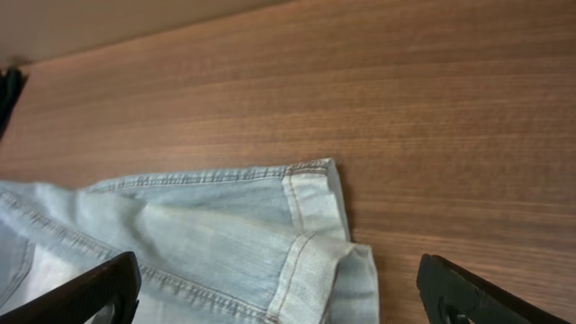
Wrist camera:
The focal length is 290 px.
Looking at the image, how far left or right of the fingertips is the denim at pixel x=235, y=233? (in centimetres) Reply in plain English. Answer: Around 3.9 centimeters left.
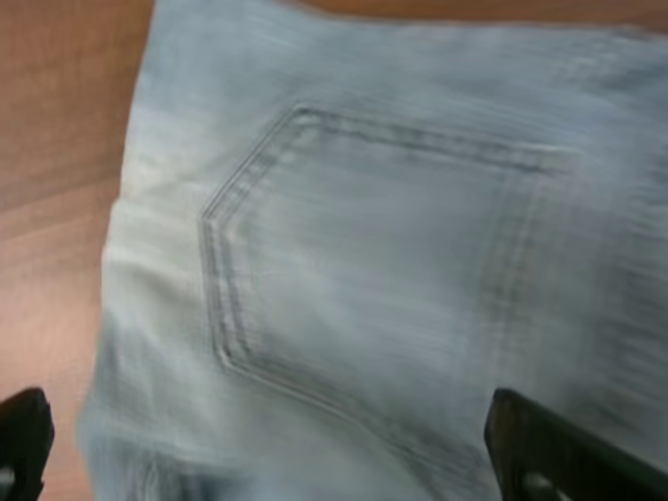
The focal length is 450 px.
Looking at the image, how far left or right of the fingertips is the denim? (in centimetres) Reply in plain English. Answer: Around 6.1 centimeters right.
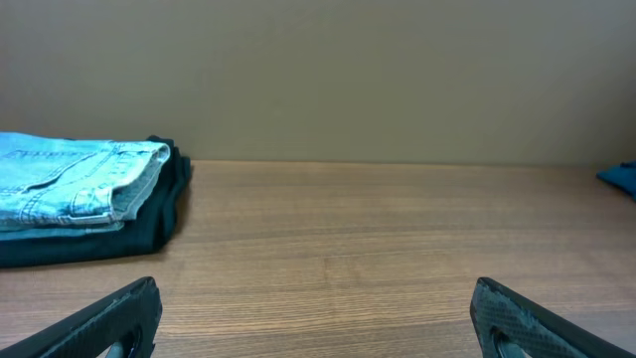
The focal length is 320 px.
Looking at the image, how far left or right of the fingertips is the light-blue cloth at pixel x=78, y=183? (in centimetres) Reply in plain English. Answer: Around 28.0 centimeters left.
